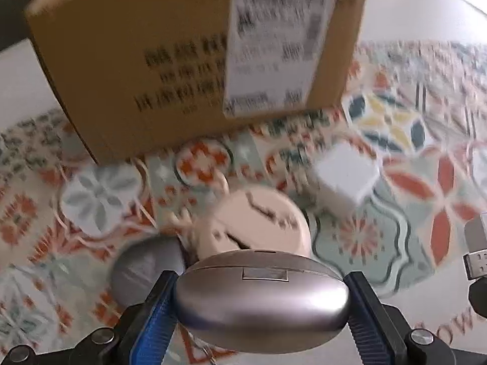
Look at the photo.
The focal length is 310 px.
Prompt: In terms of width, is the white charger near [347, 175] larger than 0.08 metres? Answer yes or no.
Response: No.

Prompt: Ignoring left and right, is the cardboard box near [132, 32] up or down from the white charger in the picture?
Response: Up.

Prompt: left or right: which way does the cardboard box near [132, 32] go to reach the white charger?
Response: Right.

